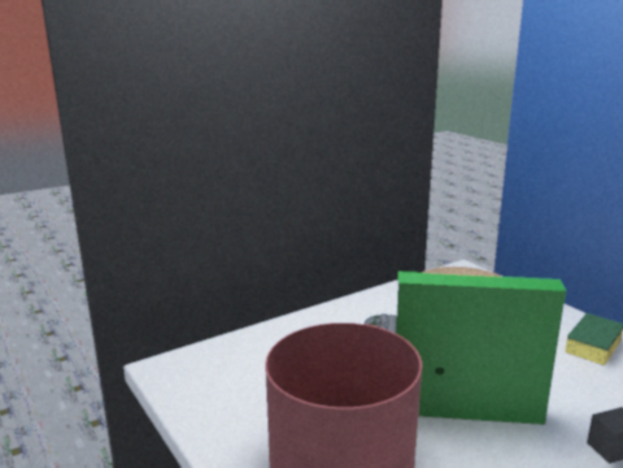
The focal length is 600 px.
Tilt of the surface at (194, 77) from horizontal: 90°
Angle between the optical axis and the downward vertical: 69°
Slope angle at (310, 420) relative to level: 90°
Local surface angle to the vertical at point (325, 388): 0°
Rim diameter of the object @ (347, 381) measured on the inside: 18 cm
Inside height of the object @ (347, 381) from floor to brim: 13 cm
